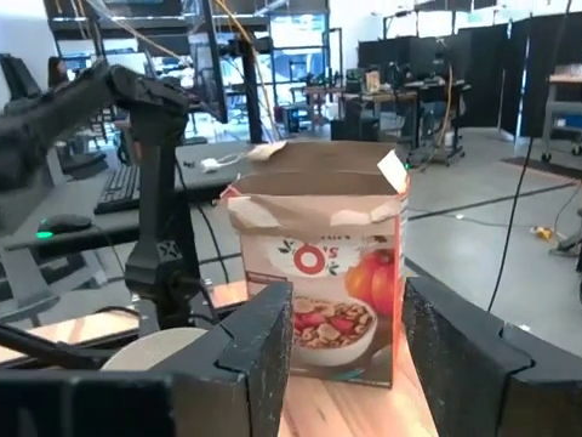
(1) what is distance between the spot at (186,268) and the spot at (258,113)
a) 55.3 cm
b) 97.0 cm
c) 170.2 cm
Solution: b
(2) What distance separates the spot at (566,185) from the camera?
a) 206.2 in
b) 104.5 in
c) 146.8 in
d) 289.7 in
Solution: c
